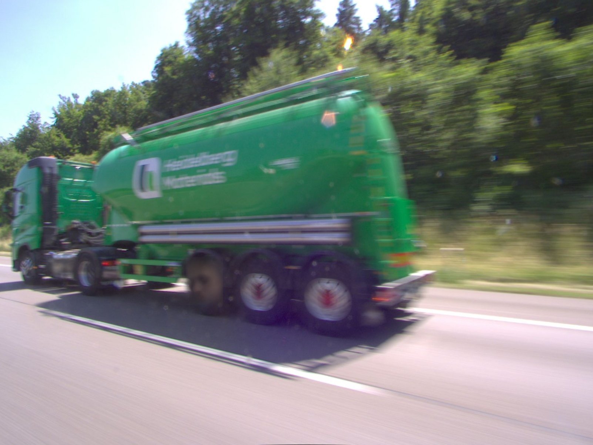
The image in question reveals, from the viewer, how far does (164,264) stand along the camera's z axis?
7.39 meters

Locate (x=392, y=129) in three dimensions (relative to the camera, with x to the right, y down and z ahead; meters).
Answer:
(1.29, -1.21, 4.92)

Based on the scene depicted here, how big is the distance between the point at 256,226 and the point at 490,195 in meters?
11.8

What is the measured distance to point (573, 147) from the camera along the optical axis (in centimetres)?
1484

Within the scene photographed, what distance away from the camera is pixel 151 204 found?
25.9 feet

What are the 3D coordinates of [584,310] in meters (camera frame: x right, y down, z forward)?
(5.64, 1.65, 7.00)

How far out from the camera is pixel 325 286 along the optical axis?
5.30m

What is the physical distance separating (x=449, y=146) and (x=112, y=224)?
15.4m

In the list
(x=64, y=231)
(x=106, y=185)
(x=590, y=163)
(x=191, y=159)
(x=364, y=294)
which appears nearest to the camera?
(x=364, y=294)

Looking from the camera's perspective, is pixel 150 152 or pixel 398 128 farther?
pixel 150 152

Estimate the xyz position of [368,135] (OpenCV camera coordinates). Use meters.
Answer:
(0.99, -1.13, 4.96)

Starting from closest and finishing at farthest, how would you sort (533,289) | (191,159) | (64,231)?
(191,159)
(533,289)
(64,231)

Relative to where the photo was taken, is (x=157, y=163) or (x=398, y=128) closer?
(x=398, y=128)

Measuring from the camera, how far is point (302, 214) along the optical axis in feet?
19.2

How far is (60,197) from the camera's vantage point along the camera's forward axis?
10.3m

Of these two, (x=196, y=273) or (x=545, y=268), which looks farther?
(x=545, y=268)

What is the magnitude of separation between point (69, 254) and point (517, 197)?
53.4ft

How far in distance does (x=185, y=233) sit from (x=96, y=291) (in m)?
4.15

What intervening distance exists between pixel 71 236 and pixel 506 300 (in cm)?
1146

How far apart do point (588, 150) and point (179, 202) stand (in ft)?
58.2

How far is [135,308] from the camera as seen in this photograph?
7.34 m

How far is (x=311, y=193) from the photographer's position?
18.3ft

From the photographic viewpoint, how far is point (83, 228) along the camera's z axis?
11232mm
